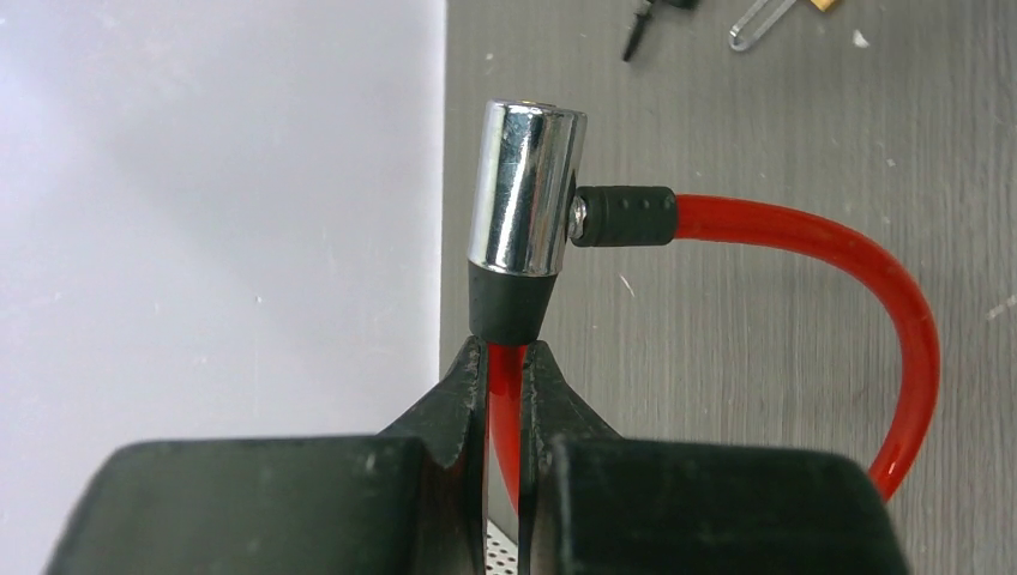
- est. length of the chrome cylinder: 4.0 centimeters
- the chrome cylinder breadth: 2.2 centimeters
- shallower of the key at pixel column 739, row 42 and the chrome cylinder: the chrome cylinder
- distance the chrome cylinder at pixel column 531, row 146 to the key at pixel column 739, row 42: 35.3 centimeters
